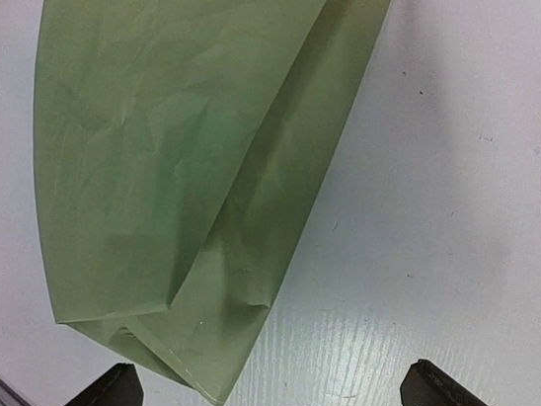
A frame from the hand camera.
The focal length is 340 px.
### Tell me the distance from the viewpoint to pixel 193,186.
About 119 mm.

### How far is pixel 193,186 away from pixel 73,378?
~236 mm

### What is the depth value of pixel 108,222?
Around 143 mm.

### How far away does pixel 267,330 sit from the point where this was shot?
Roughly 176 mm.

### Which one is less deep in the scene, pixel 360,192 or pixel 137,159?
Closer: pixel 137,159

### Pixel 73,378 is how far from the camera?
Depth: 229 mm.

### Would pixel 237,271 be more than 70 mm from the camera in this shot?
Yes.

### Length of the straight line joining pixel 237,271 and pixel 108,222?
Just about 65 mm.

